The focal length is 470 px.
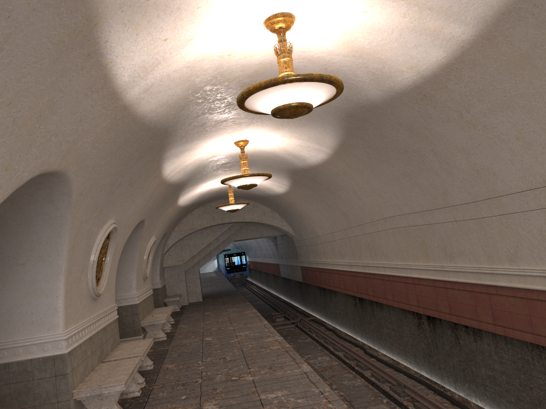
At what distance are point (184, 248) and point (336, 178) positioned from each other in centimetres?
1039

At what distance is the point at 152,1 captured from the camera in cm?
339

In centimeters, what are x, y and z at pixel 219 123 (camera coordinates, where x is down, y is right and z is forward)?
(-129, -86, 756)

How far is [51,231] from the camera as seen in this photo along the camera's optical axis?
5398 millimetres

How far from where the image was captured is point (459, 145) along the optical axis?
233 inches

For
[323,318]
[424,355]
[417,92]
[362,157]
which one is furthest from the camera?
[323,318]

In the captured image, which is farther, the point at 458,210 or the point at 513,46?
the point at 458,210

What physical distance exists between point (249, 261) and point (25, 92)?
4023cm

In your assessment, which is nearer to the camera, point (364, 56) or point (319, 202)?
point (364, 56)

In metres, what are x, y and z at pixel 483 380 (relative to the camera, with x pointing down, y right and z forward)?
(2.68, 3.20, 7.19)

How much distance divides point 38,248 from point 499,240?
5.72m

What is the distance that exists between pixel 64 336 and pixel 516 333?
564cm

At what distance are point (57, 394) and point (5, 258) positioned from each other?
1.71 metres

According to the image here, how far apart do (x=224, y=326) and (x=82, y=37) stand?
10259 mm

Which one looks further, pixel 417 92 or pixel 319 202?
pixel 319 202

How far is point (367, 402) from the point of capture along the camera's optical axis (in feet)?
28.4

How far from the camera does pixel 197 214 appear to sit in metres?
18.4

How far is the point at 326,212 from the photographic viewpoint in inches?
515

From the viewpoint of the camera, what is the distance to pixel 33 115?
3373 millimetres

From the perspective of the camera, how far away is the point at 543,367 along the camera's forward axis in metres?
5.83

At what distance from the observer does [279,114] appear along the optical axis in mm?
4359

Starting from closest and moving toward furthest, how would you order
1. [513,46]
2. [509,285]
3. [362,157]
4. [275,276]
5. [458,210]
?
1. [513,46]
2. [509,285]
3. [458,210]
4. [362,157]
5. [275,276]

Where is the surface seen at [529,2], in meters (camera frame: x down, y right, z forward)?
(-1.55, 1.97, 3.62)
